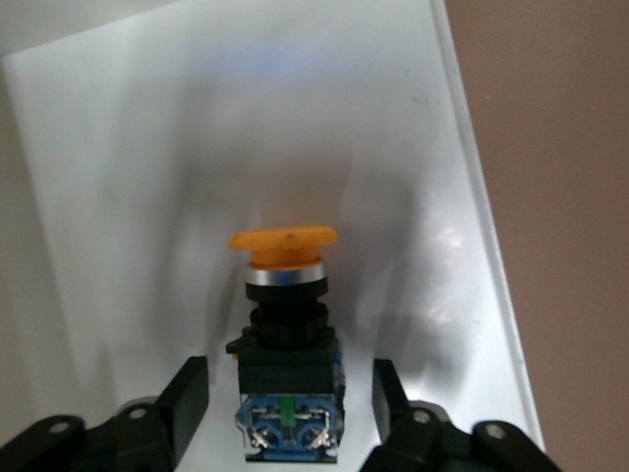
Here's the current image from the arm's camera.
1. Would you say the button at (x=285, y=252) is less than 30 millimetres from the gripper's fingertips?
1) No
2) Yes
1)
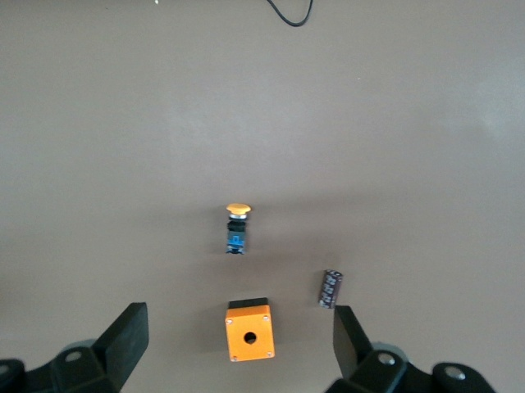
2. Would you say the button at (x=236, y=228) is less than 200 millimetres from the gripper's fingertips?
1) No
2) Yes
1)
